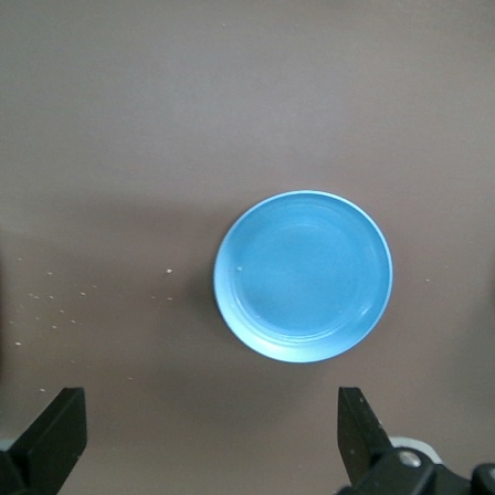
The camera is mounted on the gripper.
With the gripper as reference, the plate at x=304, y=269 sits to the right.
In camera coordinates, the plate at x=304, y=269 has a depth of 492 millimetres.
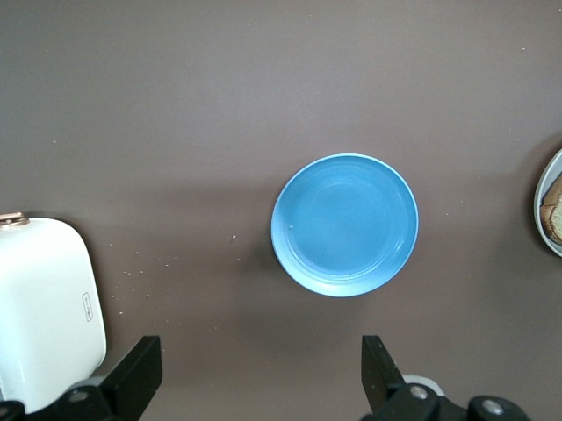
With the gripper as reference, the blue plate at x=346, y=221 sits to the right.
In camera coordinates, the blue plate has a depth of 473 millimetres.
